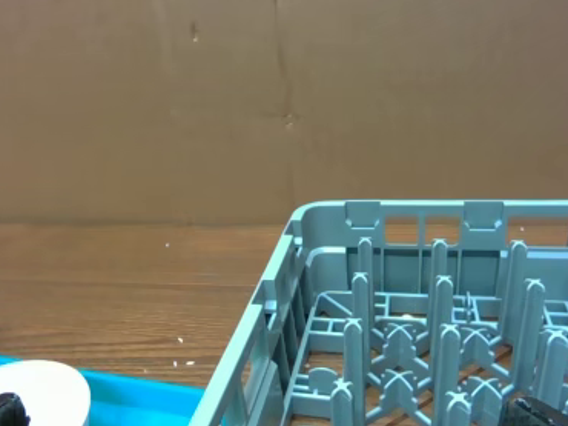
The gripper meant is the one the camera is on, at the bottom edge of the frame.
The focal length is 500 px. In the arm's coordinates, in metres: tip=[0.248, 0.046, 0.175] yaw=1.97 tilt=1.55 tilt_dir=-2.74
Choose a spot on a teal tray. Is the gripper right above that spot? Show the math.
Teal tray: at (140, 408)
Spot straight below the gripper: below the image
Error right in the image ≈ -0.110 m
Error up in the image ≈ 0.199 m
Image right, in the arm's axes = (cos(yaw), sin(yaw)) = (cos(1.97), sin(1.97)) = (-0.389, 0.921)
Image up, in the arm's axes = (-sin(yaw), cos(yaw)) = (-0.921, -0.389)
Move = error right × image right + error up × image up = -0.110 × (-0.389, 0.921) + 0.199 × (-0.921, -0.389) = (-0.140, -0.179) m
Target = tip + move = (0.248, 0.046) + (-0.140, -0.179) = (0.108, -0.133) m
Distance to move = √((-0.140)² + (-0.179)²) = 0.227 m
Lined up (within 0.02 m)? 0.227 ≥ 0.02, so no
